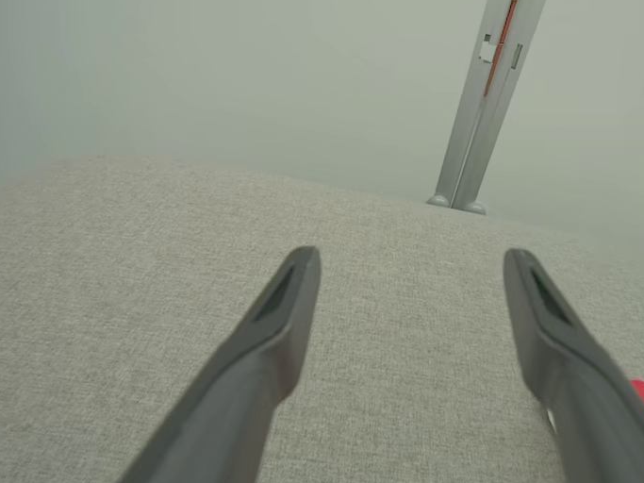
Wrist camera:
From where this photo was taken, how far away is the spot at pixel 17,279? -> Roughly 11.8 inches
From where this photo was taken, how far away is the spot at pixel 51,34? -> Roughly 29.2 inches
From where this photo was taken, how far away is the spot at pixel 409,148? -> Roughly 28.8 inches
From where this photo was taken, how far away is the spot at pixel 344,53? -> Roughly 26.6 inches
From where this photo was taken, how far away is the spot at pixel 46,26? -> Roughly 29.0 inches
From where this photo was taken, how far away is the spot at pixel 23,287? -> Roughly 11.6 inches
